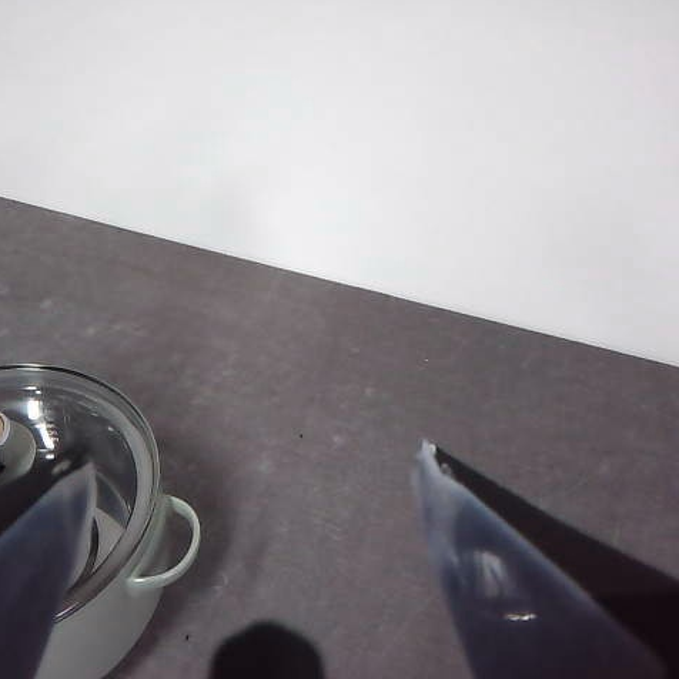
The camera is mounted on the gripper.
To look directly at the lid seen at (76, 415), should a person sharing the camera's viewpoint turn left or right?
Left
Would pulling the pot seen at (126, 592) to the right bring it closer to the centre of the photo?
Yes
